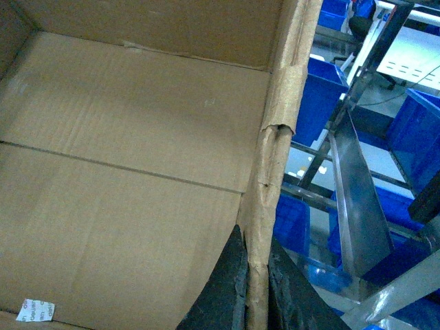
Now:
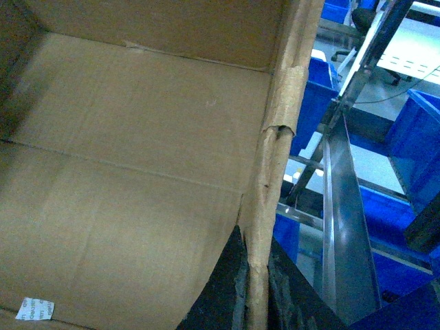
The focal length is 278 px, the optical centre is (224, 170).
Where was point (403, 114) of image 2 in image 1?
[402, 111]
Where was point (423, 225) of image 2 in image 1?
[424, 201]
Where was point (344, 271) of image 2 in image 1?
[360, 237]
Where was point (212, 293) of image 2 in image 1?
on the gripper
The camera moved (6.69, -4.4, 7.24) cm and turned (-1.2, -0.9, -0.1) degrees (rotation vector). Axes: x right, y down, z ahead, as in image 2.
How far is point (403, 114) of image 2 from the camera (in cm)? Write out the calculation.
Match in image 1: (402, 111)
Lens distortion: small
Without the rotation = (402, 111) rotated by (1.2, 0.9, 0.1) degrees = (409, 105)
Shift in y = 105 - 114 = -9 px, too small to triangulate
Depth ≈ 81.5 cm
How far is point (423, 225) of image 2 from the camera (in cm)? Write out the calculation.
Match in image 1: (424, 201)
Lens distortion: small
Without the rotation = (424, 201) rotated by (1.2, 0.9, 0.1) degrees = (430, 196)
Shift in y = 196 - 225 = -29 px
Pixels from centre = 196 - 170 = 26 px
Depth = (focal length * move down - pixels from centre * move ahead) / shift = (278 * (-4.4) - 26 * 7.24) / (-29) = (-1223.2 - 188.24) / (-29) = -1411.44 / (-29) = 48.7 cm
